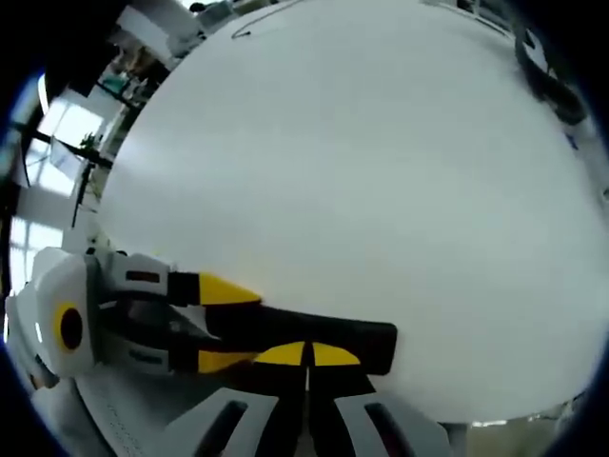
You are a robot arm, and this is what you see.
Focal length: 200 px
Is pixel (306, 137) or is pixel (465, 172) the farther one from the camera?
pixel (306, 137)
Is it the case that pixel (186, 205) lies farther from the camera than pixel (352, 219)?
yes
Distance of pixel (452, 336) from the lens?
0.107 meters
Checking: how far is pixel (419, 243) from my camera right now?
0.127 meters
Tell me if pixel (387, 240) is nearer to the camera than 0.31 meters.
yes
Estimate the real-world distance between pixel (387, 240) and pixel (452, 336).
0.089 meters
